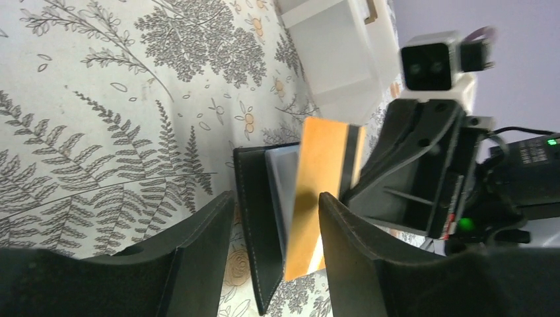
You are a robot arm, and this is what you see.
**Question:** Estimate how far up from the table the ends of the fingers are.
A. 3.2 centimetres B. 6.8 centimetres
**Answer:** B

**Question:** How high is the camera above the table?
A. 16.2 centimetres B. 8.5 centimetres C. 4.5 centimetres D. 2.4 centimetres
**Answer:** A

